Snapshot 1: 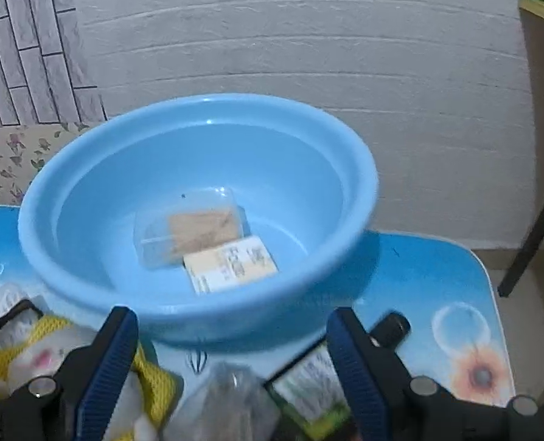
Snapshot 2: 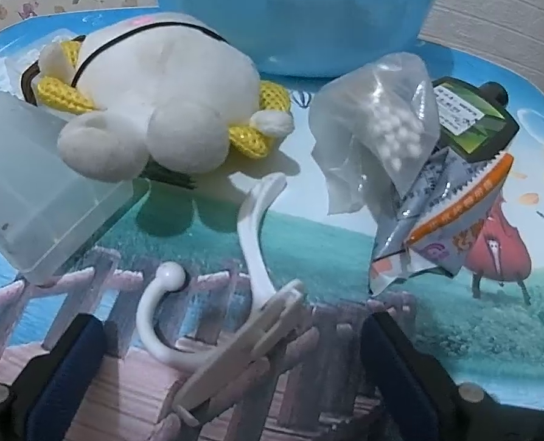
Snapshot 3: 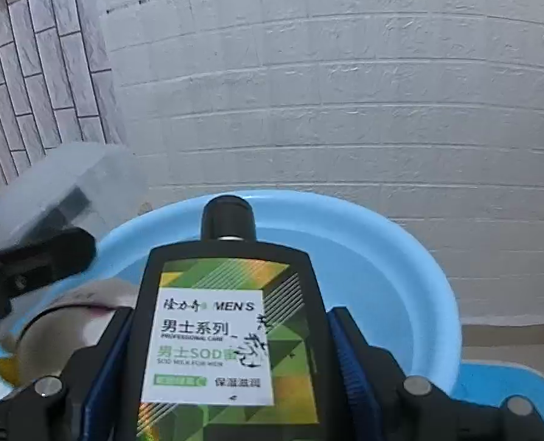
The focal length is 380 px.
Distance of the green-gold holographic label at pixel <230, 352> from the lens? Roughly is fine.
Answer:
about 4 inches
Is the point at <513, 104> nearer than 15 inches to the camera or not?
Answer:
no
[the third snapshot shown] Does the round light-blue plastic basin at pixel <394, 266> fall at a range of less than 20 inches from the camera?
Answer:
yes
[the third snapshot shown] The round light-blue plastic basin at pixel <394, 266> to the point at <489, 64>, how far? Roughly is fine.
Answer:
about 19 inches
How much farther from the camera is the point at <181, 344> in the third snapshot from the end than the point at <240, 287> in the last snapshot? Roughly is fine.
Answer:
5 inches
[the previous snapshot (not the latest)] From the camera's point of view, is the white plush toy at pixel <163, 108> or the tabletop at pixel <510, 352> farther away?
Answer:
the tabletop
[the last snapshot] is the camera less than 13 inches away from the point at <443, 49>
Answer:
no
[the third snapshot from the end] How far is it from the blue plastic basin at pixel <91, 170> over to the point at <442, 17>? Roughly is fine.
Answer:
about 25 inches
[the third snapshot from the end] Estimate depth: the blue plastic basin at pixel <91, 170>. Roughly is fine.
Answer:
about 12 inches
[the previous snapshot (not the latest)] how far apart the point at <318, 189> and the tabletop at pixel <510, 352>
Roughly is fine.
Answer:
about 4 inches
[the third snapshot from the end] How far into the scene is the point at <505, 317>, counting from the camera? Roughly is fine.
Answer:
about 32 inches
